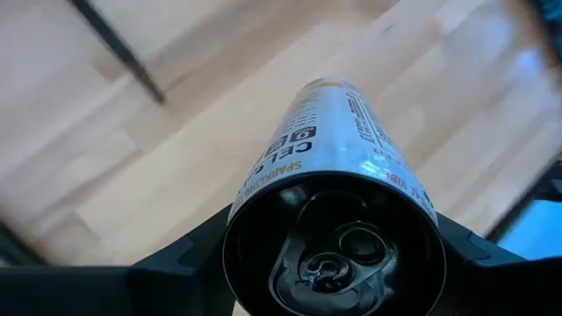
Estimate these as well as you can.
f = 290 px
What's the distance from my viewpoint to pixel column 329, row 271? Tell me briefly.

Around 7.2 centimetres.

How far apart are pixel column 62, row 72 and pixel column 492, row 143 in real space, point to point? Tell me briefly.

Approximately 67.7 centimetres.

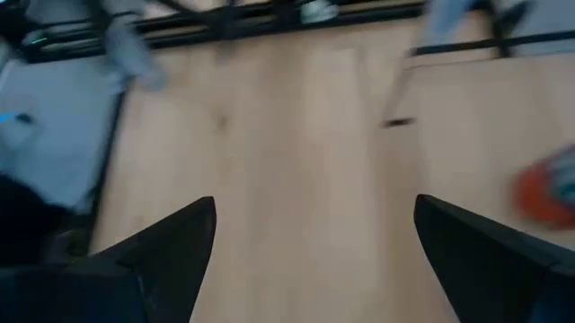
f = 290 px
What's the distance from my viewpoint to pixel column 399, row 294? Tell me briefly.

Around 40.4 centimetres.

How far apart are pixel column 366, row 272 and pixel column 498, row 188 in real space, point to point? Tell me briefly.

Approximately 23.5 centimetres.

